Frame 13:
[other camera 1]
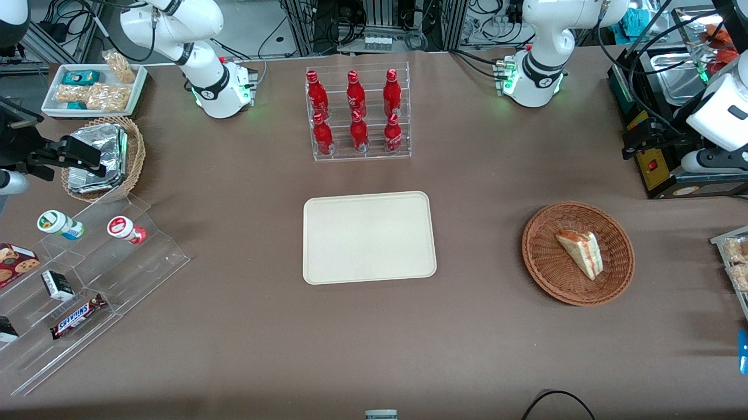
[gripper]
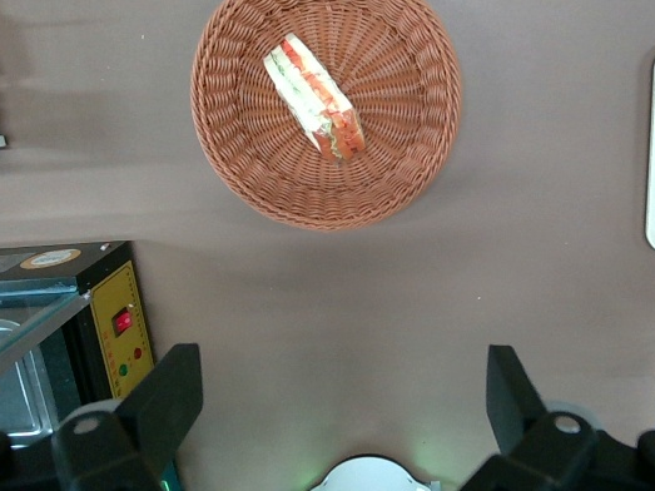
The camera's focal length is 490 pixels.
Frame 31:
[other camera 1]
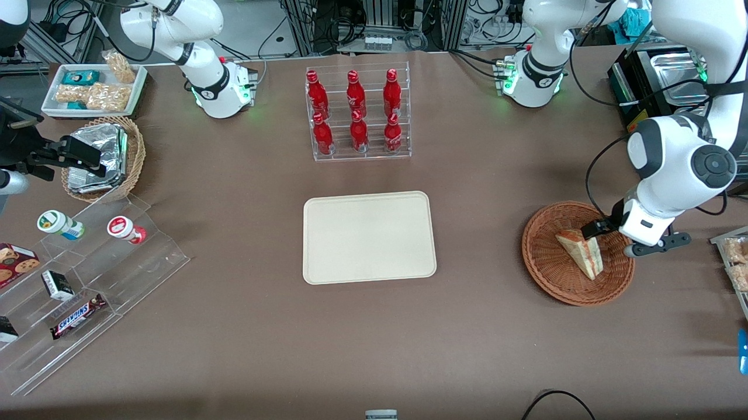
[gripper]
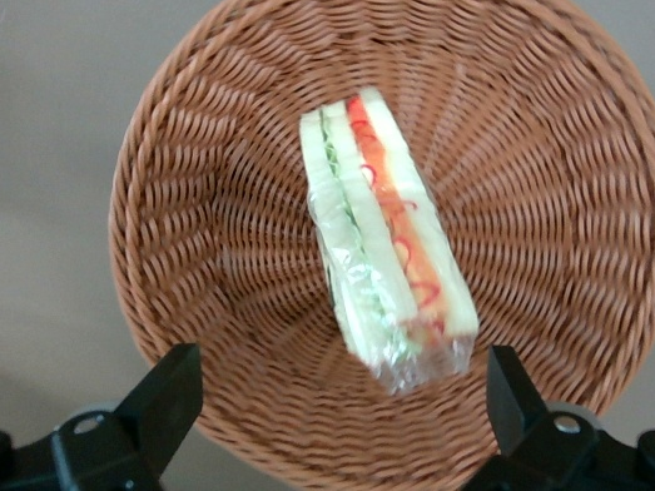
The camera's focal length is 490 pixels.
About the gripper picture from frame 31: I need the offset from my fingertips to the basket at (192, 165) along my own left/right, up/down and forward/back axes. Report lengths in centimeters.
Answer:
left: 9.4 centimetres, up: 5.1 centimetres, forward: 11.8 centimetres
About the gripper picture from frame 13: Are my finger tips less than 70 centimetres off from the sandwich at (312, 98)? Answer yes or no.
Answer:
yes
